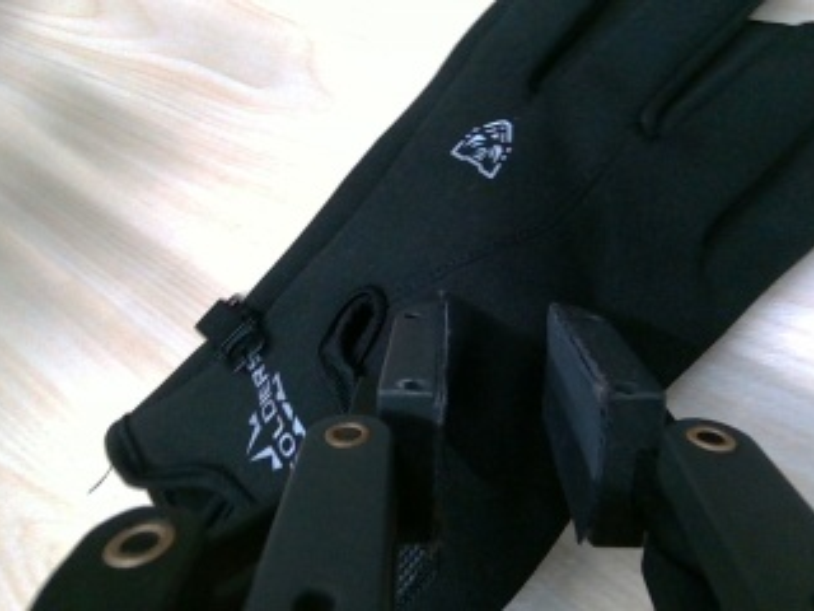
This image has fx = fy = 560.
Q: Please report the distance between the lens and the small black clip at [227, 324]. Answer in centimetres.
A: 12.8 cm
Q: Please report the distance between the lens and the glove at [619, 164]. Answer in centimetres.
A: 10.7 cm
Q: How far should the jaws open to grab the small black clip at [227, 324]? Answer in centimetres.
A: 1.1 cm
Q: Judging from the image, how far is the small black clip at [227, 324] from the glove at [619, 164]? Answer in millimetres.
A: 92 mm
